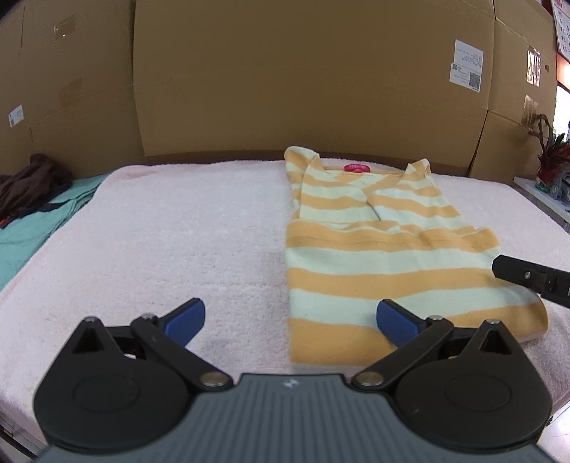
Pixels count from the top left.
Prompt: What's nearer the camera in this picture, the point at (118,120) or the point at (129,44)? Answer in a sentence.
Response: For the point at (118,120) versus the point at (129,44), closer to the camera is the point at (129,44).

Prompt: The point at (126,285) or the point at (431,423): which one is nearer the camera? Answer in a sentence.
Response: Of the point at (126,285) and the point at (431,423), nearest the camera position is the point at (431,423).

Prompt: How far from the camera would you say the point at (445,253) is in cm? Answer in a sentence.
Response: The estimated depth of the point at (445,253) from the camera is 19.7 cm.

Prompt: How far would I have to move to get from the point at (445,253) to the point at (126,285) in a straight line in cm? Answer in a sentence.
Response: The actual distance between the point at (445,253) and the point at (126,285) is close to 27.2 cm.

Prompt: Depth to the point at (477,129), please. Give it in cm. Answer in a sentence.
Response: From the viewpoint of this photo, the point at (477,129) is 42.0 cm away.

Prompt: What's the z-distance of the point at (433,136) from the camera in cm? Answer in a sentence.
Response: From the viewpoint of this photo, the point at (433,136) is 43.5 cm away.

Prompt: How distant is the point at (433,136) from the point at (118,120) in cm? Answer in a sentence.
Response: The vector from the point at (118,120) to the point at (433,136) has a length of 60.4 cm.

